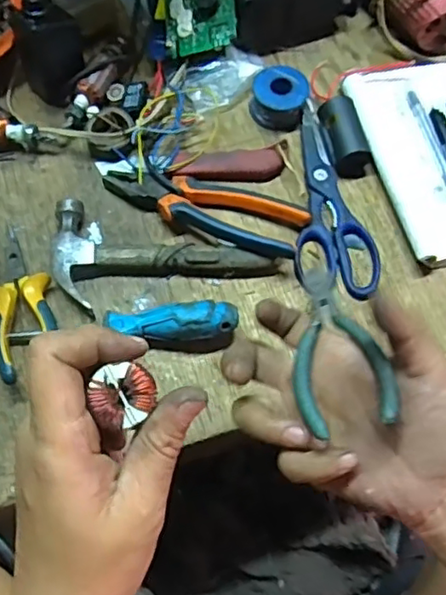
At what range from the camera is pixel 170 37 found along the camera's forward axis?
621mm

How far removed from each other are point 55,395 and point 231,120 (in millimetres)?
467

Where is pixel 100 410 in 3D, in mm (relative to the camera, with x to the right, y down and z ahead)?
(-48, 44, 236)

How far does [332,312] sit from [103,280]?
255 mm

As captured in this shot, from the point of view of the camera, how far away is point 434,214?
0.584 meters

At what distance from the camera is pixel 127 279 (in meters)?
0.554

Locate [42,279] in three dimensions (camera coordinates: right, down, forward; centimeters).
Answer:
(-15.9, -1.6, 52.6)

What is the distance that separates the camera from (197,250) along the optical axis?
21.39 inches

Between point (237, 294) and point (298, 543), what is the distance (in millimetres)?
348

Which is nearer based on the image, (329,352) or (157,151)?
(329,352)

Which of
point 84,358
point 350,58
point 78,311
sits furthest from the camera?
point 350,58

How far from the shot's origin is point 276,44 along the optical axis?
686 millimetres

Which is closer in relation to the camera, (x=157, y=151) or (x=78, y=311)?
(x=78, y=311)

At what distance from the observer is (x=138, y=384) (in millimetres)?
243

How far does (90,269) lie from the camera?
538 mm

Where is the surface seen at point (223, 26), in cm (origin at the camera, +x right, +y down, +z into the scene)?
(-0.2, -26.3, 60.8)

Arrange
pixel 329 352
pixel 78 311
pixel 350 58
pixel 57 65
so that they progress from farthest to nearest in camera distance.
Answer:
pixel 350 58, pixel 57 65, pixel 78 311, pixel 329 352

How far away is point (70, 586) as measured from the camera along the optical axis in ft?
0.764

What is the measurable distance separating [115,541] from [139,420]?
47mm

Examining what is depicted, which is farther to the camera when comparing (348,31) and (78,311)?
(348,31)

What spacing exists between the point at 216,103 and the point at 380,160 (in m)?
0.170

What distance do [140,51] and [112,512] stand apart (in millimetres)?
559

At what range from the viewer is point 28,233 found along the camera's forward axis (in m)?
0.562
